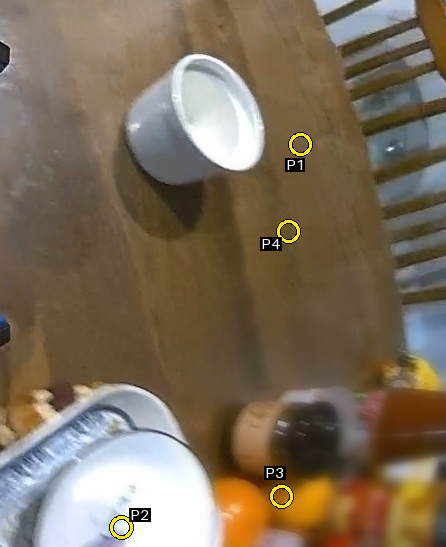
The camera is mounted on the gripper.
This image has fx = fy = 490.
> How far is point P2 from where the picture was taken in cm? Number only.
23.6
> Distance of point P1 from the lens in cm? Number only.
51.1
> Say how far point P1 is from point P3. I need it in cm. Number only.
35.2
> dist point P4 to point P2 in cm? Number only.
30.9
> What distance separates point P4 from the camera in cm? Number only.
46.2
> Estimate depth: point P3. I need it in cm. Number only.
34.8
